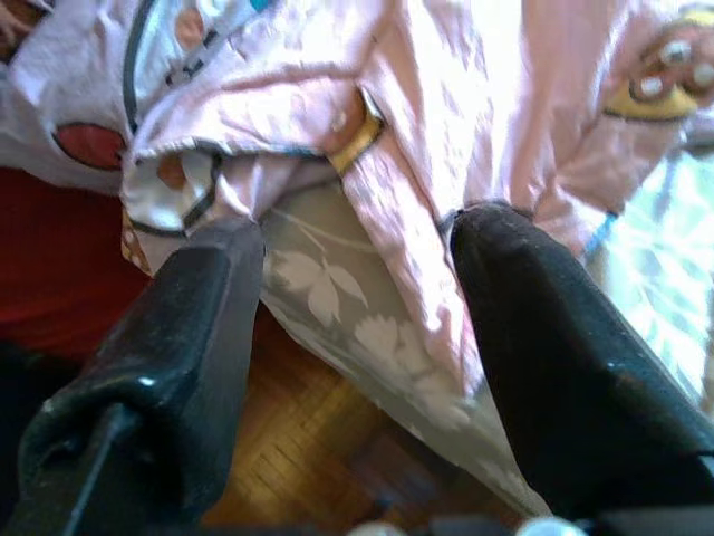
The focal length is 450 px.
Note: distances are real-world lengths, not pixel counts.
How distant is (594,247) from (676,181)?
0.253 feet

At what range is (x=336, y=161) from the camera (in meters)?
0.295

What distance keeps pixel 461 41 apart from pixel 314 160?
0.124m

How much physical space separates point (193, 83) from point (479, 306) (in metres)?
0.363

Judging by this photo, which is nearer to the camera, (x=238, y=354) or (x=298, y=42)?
(x=238, y=354)

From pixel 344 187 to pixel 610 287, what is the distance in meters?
0.182

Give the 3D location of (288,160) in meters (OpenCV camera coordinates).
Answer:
(-0.048, -0.074, 0.318)

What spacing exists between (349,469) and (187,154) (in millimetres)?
585

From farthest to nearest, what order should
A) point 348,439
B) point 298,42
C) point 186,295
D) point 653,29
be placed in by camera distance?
point 348,439, point 298,42, point 653,29, point 186,295

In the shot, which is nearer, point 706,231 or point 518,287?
point 518,287

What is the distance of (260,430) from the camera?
75.5 cm

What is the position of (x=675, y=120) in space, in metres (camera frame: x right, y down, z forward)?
(0.179, -0.081, 0.248)

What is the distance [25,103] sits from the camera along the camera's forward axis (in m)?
0.378

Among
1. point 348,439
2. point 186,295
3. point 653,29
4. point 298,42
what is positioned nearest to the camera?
point 186,295

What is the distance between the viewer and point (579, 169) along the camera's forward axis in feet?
0.908

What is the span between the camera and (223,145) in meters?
0.302

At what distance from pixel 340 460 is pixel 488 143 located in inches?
23.66

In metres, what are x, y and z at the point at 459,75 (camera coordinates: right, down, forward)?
(0.065, -0.119, 0.280)

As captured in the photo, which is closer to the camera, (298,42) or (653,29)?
(653,29)

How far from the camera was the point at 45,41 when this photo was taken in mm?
373

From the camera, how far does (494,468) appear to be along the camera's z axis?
1.056 feet

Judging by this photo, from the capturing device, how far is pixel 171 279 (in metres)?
0.065

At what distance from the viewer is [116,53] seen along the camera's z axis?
0.369 meters
